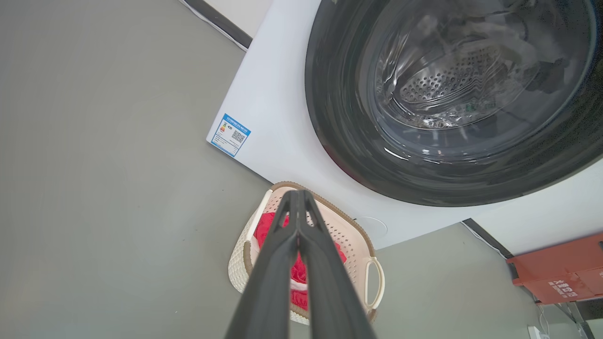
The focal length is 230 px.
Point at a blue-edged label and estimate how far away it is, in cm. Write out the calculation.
Pixel: (231, 135)
Edge pixels: (217, 128), (242, 144)
Span in the image = √((242 − 217)² + (144 − 128)²) = 30 px
Physical span ≈ 7.2 cm
Distance from the camera = focal length × physical span ÷ span in the image = 230 × 7.2 ÷ 30 = 55.2 cm
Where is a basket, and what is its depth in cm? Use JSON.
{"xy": [351, 240], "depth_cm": 57.8}
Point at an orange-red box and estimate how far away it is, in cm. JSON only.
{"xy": [556, 268], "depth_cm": 137.2}
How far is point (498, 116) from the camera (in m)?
0.406
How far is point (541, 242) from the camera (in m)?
1.447
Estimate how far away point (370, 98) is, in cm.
42.6
